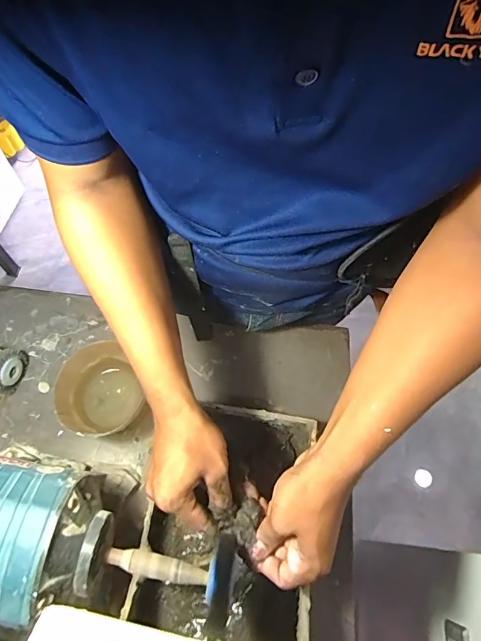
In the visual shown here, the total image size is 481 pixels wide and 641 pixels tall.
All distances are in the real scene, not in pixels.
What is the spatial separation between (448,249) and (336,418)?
0.609 feet

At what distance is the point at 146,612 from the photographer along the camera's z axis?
1.640 ft

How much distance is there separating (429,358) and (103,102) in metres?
0.331

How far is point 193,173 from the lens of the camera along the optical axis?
32.0 cm

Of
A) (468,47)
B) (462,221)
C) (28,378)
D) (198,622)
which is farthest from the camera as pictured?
(28,378)

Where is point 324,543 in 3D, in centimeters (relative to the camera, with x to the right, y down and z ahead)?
(7.2, 19.6, 40.5)

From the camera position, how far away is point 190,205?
13.70 inches

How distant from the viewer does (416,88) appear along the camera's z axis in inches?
9.22

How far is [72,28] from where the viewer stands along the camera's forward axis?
219mm

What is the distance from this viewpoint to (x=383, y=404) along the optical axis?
0.391 m

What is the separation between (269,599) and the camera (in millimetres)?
515

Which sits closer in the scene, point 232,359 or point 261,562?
point 261,562

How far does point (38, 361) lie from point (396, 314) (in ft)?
1.673

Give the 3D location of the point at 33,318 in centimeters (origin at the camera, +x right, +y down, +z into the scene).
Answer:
(-34.0, -0.4, 65.0)

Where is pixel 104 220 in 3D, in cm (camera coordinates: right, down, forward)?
(-13.3, -9.8, 38.3)

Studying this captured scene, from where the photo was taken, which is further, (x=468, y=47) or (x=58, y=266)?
(x=58, y=266)

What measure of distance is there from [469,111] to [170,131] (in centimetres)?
18.7

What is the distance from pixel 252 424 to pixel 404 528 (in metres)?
0.791

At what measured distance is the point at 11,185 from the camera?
158.0cm

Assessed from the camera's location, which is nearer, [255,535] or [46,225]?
[255,535]

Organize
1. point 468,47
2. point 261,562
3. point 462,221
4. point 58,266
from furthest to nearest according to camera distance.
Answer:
1. point 58,266
2. point 261,562
3. point 462,221
4. point 468,47

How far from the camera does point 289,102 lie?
245mm

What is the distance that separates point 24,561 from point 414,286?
418 millimetres
